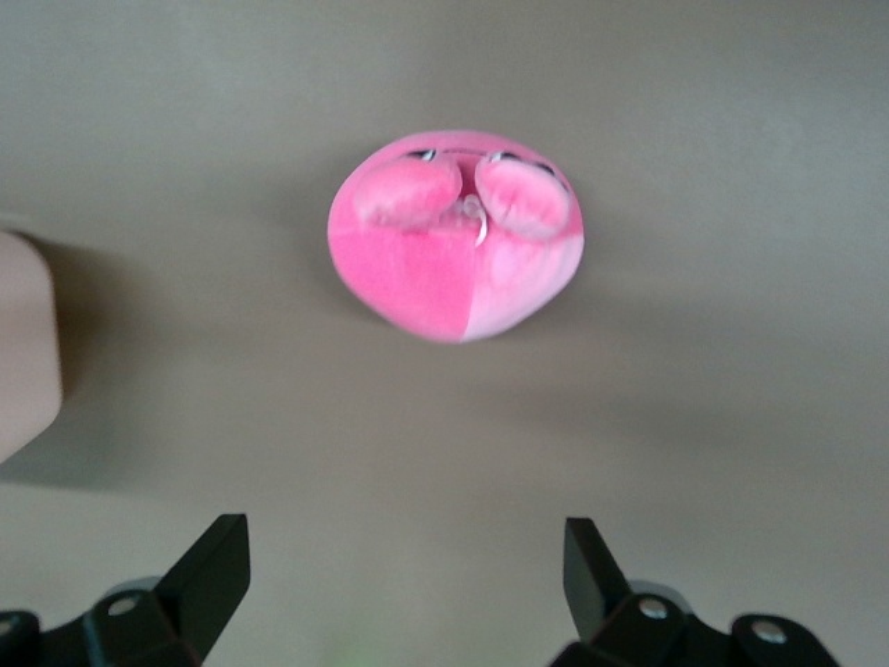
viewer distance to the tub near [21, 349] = 42.6 cm
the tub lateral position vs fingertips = Left by 32.8 cm
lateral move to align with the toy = Right by 1.8 cm
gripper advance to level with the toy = 17.1 cm
